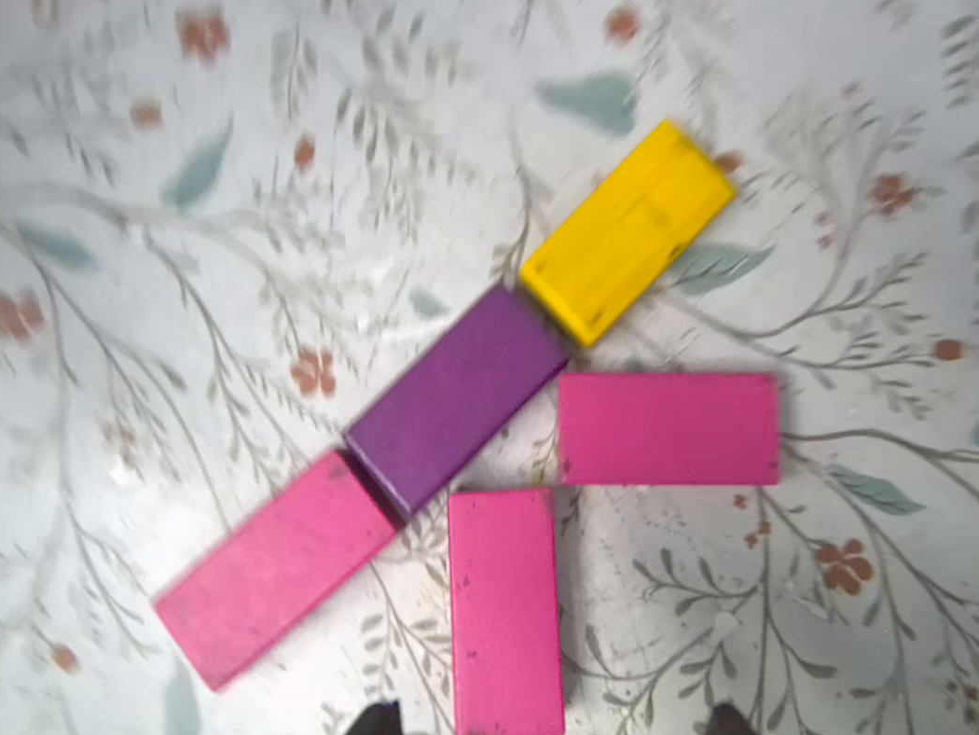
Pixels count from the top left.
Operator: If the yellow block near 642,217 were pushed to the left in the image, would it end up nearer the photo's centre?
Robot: Yes
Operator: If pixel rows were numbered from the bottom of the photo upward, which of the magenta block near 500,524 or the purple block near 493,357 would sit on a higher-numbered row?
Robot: The purple block
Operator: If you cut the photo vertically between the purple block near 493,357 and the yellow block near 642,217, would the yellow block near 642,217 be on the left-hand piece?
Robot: No
